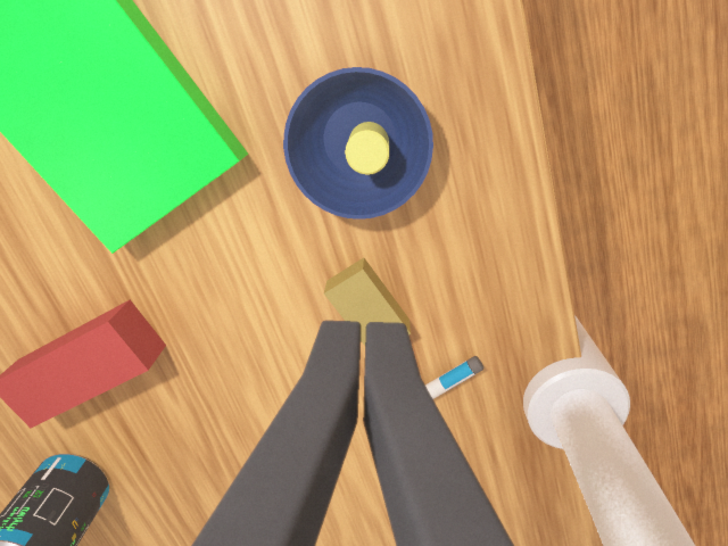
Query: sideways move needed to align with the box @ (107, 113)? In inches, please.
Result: left by 7.3 in
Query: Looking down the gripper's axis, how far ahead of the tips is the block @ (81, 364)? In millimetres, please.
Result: 256 mm
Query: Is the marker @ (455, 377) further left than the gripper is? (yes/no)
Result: no
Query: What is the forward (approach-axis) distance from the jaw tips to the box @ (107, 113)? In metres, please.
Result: 0.272 m
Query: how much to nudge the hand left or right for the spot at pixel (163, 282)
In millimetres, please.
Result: left by 178 mm
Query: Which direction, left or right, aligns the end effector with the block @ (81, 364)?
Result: left
